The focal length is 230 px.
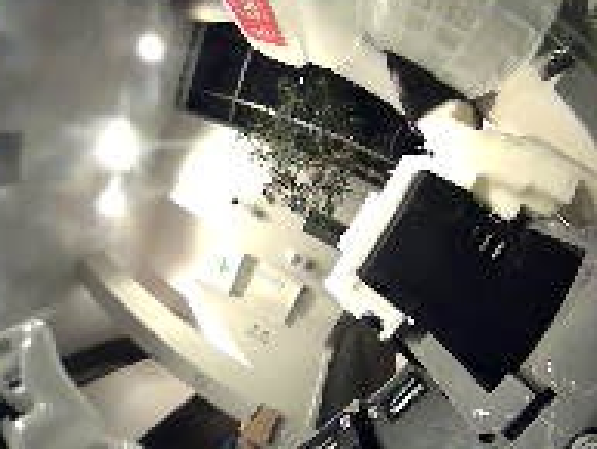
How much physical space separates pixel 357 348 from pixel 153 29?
16.793 feet

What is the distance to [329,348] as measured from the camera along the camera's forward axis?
12.277 ft

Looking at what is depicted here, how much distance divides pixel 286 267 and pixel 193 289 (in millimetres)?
1916

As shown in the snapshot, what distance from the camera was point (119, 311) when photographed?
3059 mm

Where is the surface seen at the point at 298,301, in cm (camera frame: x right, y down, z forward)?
(0.0, 127.7, 380.9)

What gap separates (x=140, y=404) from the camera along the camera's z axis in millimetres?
2946

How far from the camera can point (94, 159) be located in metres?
2.718

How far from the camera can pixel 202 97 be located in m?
3.644

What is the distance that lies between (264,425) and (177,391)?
2.802 meters

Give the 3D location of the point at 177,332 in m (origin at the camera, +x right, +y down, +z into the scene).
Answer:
(-1.779, 1.603, 3.083)

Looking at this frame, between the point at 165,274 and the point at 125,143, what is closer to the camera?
the point at 125,143

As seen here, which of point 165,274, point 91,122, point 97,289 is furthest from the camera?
point 165,274

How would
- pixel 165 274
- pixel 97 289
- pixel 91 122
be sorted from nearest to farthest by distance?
1. pixel 91 122
2. pixel 97 289
3. pixel 165 274

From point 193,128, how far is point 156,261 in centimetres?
267.6

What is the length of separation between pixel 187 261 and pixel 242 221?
4.796 feet

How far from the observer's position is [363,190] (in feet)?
10.146

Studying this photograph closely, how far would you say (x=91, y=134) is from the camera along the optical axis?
248.9cm

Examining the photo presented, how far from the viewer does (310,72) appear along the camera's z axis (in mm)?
3133

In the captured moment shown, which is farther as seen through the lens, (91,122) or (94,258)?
(94,258)

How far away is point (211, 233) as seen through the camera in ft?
12.752

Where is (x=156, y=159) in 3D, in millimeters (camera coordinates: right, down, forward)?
(-2594, -1184, 3839)

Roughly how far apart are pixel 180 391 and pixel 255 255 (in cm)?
314.8

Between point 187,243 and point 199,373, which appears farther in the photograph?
point 187,243
